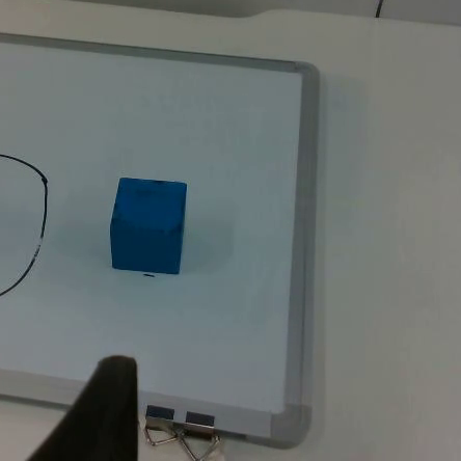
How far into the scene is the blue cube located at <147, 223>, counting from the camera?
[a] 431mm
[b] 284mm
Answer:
a
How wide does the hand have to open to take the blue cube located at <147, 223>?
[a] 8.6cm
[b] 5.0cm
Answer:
b
